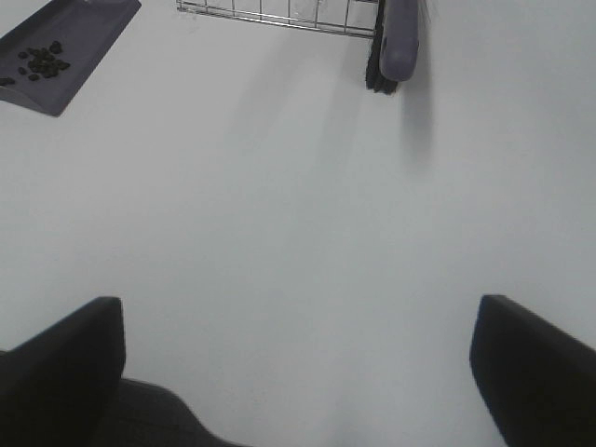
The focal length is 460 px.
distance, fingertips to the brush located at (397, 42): 295 mm
